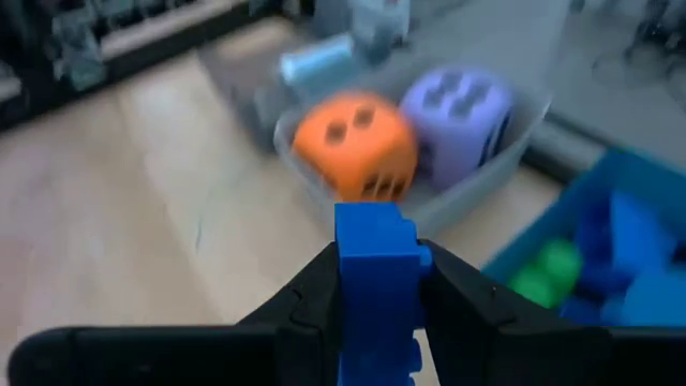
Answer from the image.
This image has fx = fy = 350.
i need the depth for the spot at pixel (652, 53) Roughly 178.7 centimeters
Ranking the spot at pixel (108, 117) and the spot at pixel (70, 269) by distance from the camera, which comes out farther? The spot at pixel (108, 117)
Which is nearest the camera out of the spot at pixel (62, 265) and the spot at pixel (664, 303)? The spot at pixel (664, 303)
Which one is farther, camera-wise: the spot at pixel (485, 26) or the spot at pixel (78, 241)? The spot at pixel (485, 26)
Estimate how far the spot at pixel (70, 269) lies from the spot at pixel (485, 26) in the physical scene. Roughly 242.7 centimeters
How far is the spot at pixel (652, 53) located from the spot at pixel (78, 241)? Roughly 249.2 centimeters
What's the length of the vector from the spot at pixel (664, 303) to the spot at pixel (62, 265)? Roughly 47.6 centimeters
